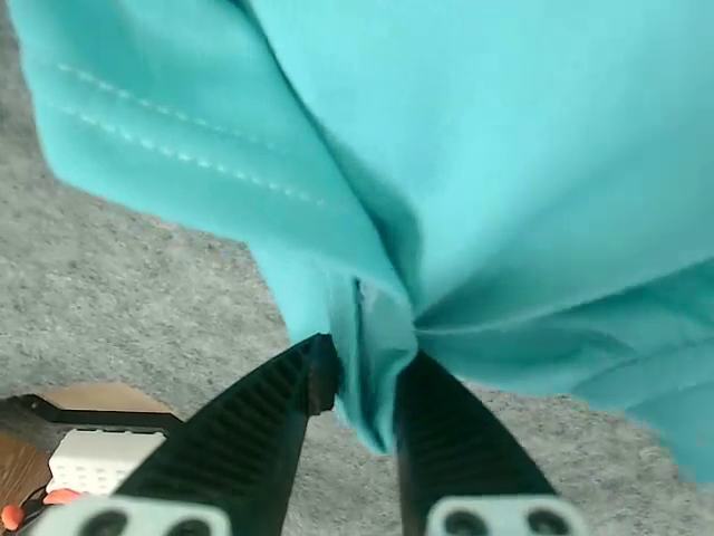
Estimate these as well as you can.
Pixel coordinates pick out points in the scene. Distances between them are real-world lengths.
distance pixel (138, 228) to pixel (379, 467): 4.8 inches
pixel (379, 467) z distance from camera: 7.6 inches
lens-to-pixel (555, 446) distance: 6.7 inches
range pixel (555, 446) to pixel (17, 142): 7.2 inches
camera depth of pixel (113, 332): 6.9 inches
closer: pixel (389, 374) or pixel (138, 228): pixel (389, 374)
